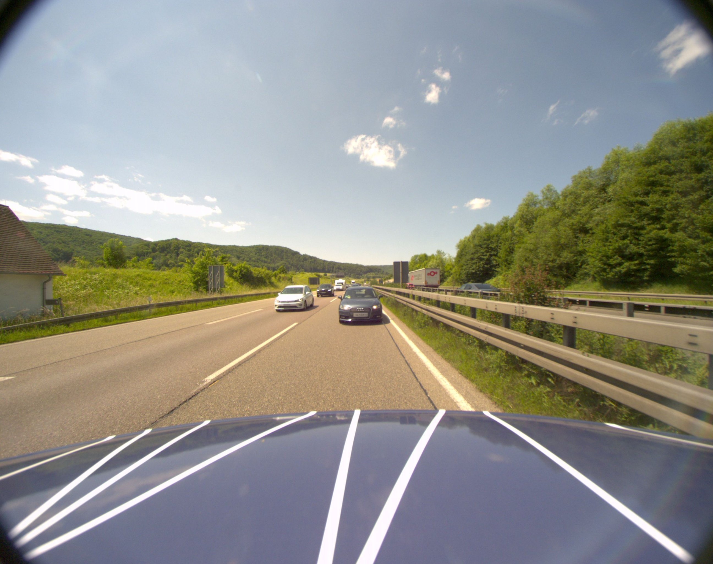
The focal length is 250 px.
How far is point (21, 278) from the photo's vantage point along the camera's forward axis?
536 inches

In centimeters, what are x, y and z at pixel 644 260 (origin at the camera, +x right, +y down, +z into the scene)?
(2395, -200, 2095)

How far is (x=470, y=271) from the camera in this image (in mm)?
49825

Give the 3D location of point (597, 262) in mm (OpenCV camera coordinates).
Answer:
(23225, -2205, 24229)

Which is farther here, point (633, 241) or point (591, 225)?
point (591, 225)

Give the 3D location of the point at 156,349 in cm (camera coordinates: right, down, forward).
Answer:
(-563, 181, 700)

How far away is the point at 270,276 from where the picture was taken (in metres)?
48.5

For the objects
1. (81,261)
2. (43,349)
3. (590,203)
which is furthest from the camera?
(590,203)

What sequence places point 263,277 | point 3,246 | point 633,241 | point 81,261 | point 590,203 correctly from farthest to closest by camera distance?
point 263,277 → point 590,203 → point 81,261 → point 633,241 → point 3,246

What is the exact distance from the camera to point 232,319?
496 inches

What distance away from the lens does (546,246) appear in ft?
98.1

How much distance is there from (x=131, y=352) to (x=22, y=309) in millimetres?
14016

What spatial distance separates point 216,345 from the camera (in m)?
7.24

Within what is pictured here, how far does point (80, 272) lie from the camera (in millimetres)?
23886

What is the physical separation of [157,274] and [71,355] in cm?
2757

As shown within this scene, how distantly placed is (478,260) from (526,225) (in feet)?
33.9

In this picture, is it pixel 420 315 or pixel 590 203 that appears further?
pixel 590 203

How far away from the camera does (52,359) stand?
20.7ft

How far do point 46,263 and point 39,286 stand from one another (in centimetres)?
137

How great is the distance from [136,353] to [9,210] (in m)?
18.9

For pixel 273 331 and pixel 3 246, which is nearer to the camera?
pixel 273 331

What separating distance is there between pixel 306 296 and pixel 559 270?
30484mm

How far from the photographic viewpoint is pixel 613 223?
22879 millimetres
